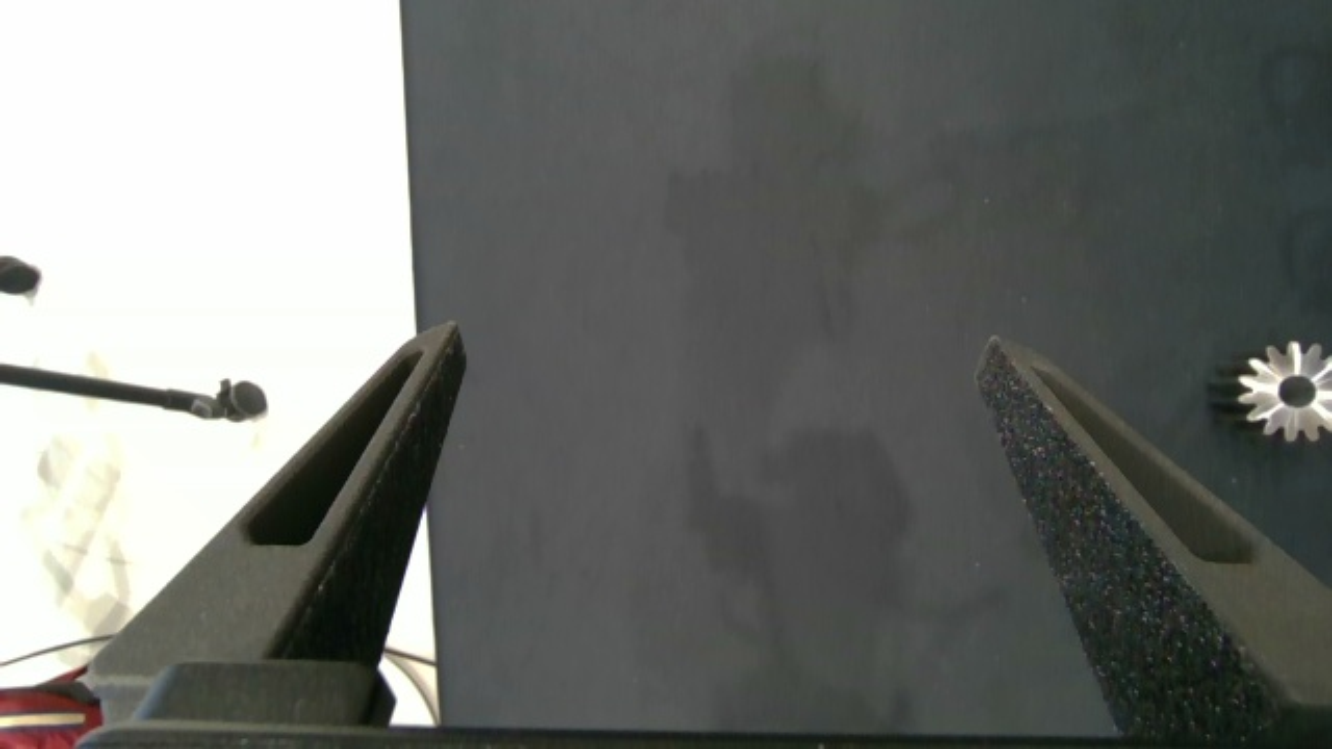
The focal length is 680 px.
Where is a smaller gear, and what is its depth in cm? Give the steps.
Position in the image: (1287, 385)
Opposite edges: (1285, 354), (1285, 437)
Size in pixels = 437 - 354 = 83 px
Real size ≈ 4.2 cm
Distance from the camera = focal length · real size / size in pixels = 680 · 4.2 / 83 = 34.4 cm
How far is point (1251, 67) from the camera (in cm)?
37.2
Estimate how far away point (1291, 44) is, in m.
0.368
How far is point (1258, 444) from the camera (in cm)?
36.2
